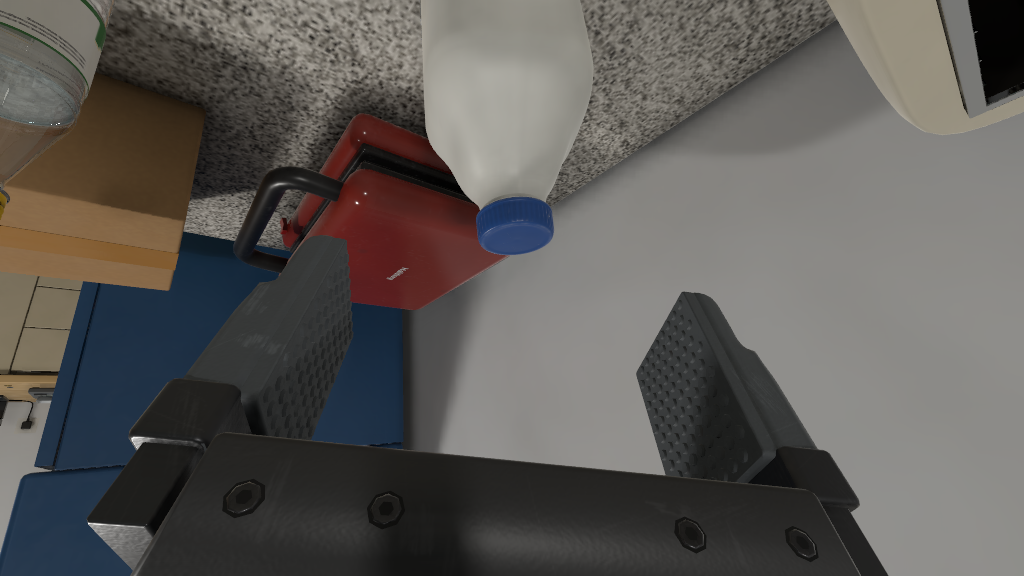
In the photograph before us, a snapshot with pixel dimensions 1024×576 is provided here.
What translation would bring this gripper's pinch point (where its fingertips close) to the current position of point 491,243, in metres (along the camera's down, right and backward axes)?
(-0.032, -0.010, -0.099)

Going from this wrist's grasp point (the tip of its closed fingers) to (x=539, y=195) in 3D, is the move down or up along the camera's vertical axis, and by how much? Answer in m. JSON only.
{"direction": "up", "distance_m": 0.057}

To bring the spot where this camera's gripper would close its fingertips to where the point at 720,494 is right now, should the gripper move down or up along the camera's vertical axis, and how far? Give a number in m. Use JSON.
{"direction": "down", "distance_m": 0.025}

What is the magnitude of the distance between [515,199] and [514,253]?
0.129 feet

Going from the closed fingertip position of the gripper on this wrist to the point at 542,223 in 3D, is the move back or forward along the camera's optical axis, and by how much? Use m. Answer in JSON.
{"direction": "forward", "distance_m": 0.084}

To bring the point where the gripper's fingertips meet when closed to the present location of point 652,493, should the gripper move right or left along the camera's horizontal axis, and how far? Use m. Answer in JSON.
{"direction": "right", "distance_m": 0.022}

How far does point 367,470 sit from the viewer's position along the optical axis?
0.197ft

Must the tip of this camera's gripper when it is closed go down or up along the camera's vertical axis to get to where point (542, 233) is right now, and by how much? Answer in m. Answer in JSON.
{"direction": "up", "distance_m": 0.037}

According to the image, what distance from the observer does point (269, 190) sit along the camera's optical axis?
1.359 feet

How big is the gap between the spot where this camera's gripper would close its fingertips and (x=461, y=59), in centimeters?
13.5

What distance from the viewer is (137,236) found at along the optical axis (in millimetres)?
403

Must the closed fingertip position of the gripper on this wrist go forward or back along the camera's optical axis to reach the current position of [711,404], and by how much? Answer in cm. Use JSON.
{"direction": "back", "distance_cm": 2.8}

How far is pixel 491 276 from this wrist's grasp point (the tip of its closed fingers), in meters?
0.661

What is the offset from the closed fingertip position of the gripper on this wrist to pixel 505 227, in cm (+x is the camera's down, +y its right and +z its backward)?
(-3.8, -0.3, -8.3)

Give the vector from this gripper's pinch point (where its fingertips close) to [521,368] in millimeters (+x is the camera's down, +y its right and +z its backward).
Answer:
(122, 16, -557)

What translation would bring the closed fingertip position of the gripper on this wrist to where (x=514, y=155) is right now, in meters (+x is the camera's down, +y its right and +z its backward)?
(-0.075, 0.002, -0.085)

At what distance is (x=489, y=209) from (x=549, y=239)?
0.037 m

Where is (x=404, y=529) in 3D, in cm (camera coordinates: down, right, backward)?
(3.1, -1.4, -5.5)

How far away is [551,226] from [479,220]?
0.123 feet

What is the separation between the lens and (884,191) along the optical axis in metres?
0.366
